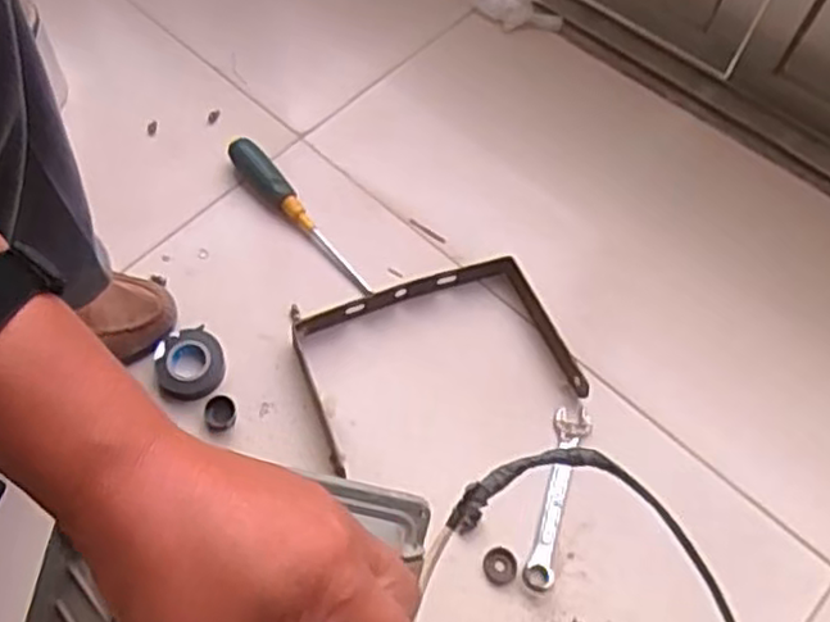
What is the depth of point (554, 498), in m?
0.656
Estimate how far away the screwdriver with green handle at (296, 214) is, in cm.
81.6
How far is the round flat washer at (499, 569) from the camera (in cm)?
63.5
